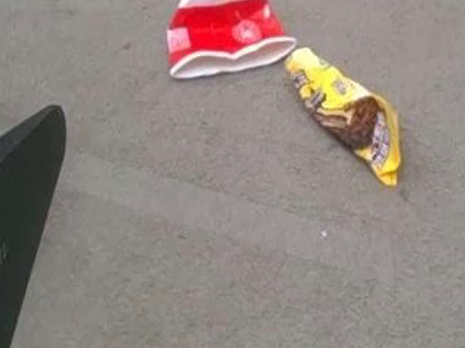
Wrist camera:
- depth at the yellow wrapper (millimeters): 819
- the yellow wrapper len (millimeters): 188
